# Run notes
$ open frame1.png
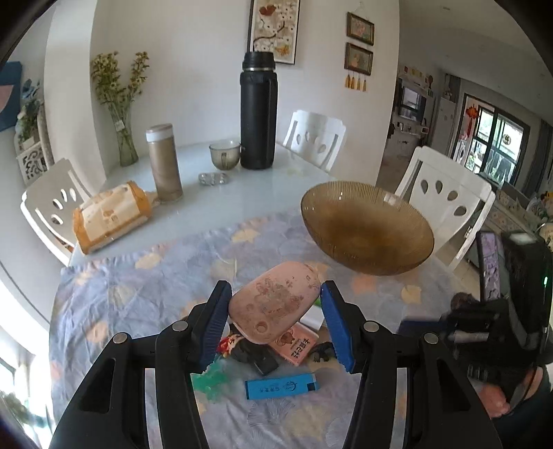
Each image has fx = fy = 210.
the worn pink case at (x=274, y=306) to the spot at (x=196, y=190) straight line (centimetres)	51.6
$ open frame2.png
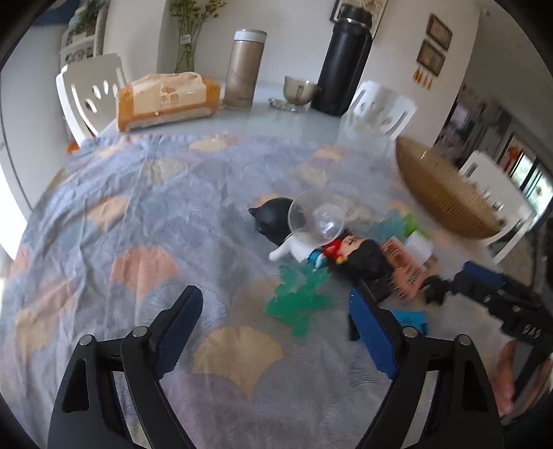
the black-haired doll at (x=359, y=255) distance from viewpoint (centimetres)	14.2
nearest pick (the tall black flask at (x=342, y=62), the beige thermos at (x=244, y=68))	beige thermos
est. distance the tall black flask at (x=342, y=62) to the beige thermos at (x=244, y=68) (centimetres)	30.1
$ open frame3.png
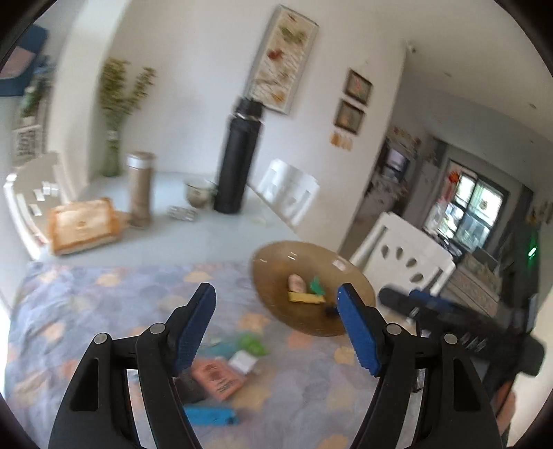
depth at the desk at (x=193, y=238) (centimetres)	53.1
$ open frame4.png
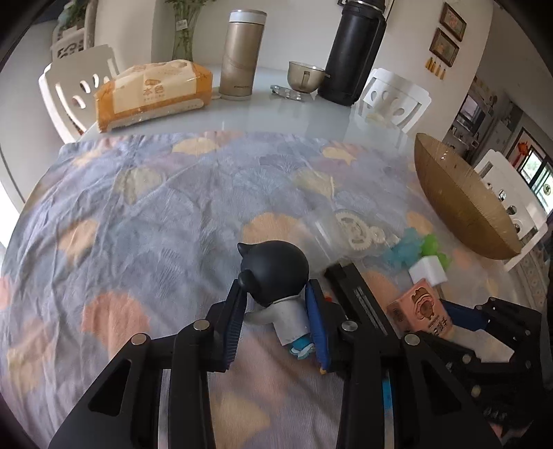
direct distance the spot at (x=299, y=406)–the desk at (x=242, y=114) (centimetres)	37.1
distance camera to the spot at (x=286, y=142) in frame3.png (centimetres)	118.1
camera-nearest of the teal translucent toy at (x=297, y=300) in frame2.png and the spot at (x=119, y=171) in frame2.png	teal translucent toy at (x=297, y=300) in frame2.png
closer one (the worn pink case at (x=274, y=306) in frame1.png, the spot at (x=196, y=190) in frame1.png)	worn pink case at (x=274, y=306) in frame1.png
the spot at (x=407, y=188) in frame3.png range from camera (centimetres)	447.5
